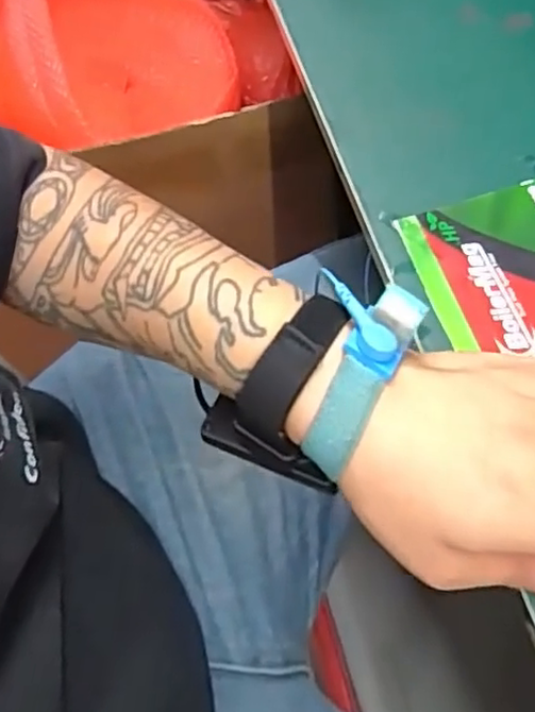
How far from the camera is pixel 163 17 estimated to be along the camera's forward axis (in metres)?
0.924

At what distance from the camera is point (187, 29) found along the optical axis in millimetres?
922

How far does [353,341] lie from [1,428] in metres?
0.146

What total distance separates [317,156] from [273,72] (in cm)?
30.3

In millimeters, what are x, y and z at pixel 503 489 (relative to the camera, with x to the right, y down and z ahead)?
(88, 44, 274)

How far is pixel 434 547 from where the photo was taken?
29.1cm

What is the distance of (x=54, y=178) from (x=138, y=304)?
8.2 centimetres

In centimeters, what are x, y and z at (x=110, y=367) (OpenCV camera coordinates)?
(-11.3, 0.0, 51.6)

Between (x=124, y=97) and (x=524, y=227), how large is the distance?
27.07 inches

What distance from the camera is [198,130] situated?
0.665 m

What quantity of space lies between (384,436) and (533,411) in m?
0.060

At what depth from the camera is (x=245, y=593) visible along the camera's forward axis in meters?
0.473

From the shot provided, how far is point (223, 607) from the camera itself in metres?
0.463

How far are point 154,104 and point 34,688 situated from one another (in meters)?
0.780

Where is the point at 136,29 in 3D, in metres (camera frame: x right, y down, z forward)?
(-0.197, -0.481, 0.914)

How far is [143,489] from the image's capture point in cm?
47.8

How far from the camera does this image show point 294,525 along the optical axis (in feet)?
1.706

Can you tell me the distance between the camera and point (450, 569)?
11.60 inches
